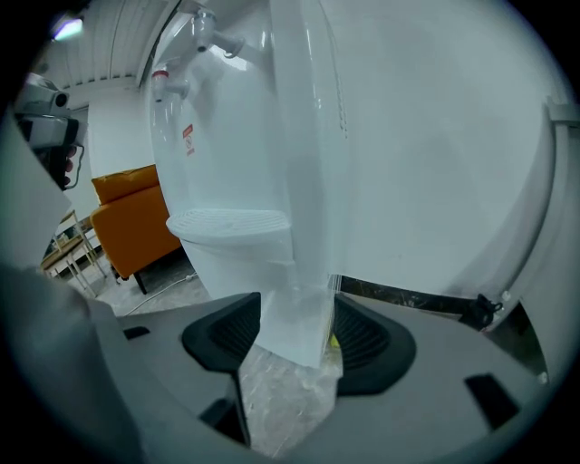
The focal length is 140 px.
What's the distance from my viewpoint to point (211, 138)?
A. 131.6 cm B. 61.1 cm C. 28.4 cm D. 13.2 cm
D.
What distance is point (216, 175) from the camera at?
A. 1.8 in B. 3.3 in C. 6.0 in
C.
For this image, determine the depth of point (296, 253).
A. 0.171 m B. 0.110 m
B.
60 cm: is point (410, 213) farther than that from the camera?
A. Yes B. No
B.
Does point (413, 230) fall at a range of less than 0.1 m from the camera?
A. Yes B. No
B.
